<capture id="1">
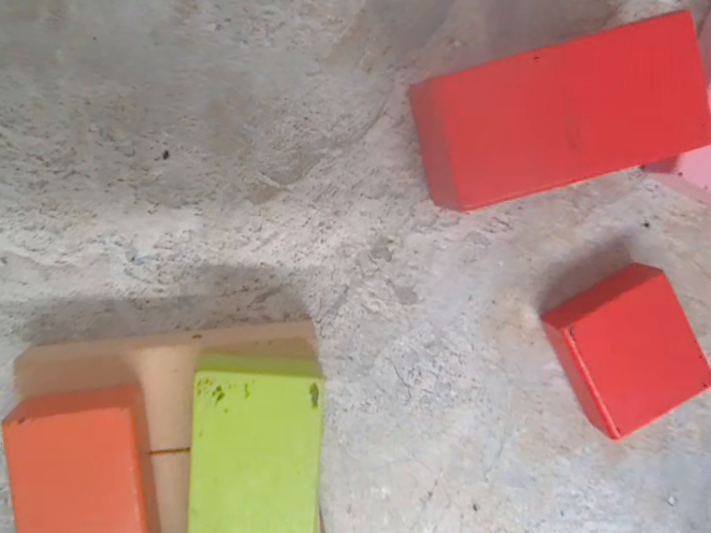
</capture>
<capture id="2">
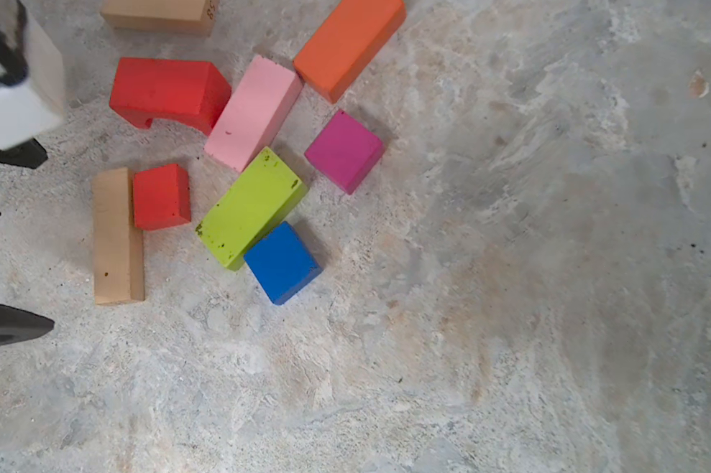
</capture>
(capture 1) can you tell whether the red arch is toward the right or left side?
right
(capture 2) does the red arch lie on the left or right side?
left
